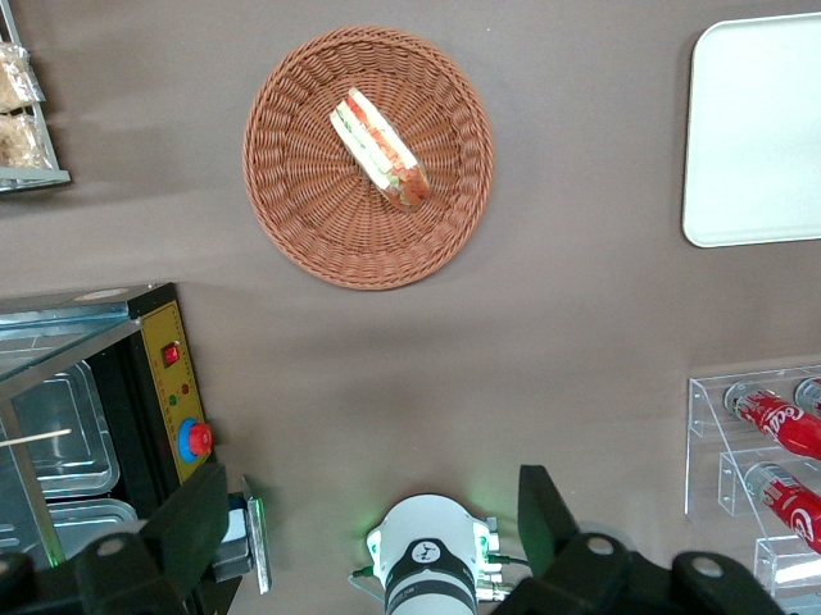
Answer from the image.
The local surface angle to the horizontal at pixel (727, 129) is 0 deg.
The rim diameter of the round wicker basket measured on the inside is 0.28 m.
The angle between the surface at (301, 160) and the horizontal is 2 deg.
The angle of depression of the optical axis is 76 deg.
